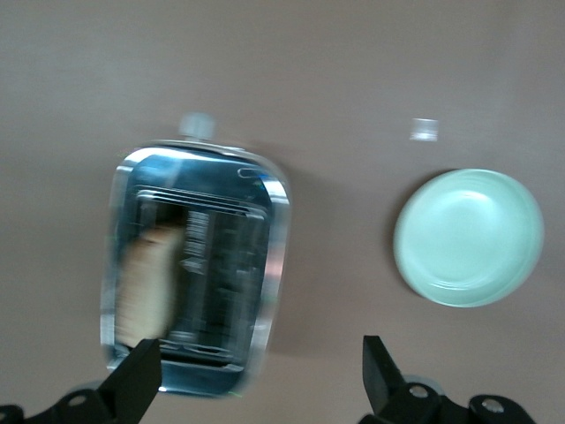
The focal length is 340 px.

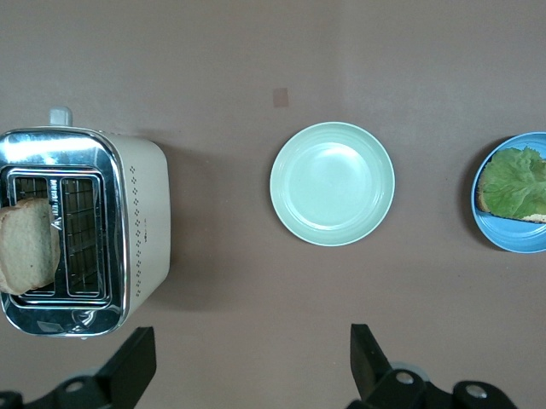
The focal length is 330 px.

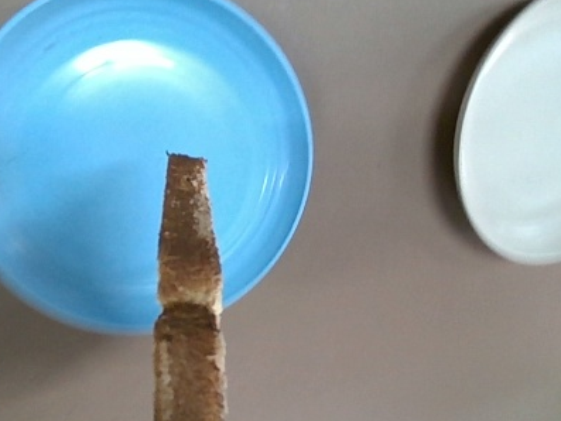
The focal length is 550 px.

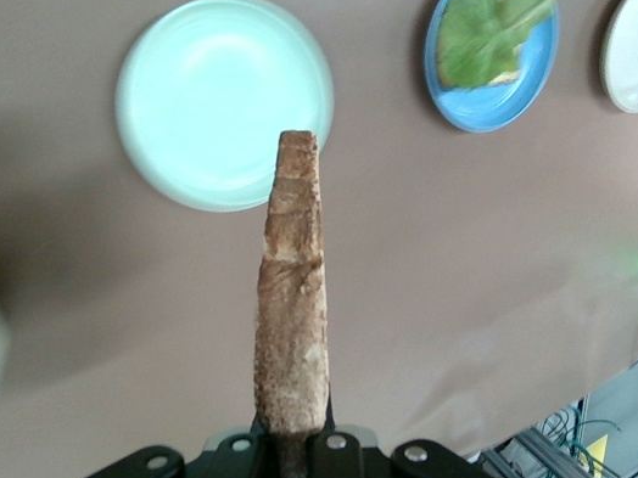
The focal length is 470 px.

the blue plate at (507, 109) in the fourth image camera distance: 60.1cm
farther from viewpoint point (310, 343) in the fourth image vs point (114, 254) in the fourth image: point (114, 254) in the fourth image
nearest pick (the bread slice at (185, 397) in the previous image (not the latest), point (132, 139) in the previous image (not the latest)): the bread slice at (185, 397) in the previous image (not the latest)
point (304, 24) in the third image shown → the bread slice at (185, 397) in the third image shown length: 28.1cm
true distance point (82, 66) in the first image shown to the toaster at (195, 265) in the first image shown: 33.8cm
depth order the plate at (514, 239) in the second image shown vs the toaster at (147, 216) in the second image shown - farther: the plate
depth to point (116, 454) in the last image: 56.7cm
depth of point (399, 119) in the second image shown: 53.8cm
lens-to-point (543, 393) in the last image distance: 93.9cm
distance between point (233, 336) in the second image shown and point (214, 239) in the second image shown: 18.0cm
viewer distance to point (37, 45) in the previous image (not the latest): 27.4cm
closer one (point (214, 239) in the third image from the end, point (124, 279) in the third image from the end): point (124, 279) in the third image from the end
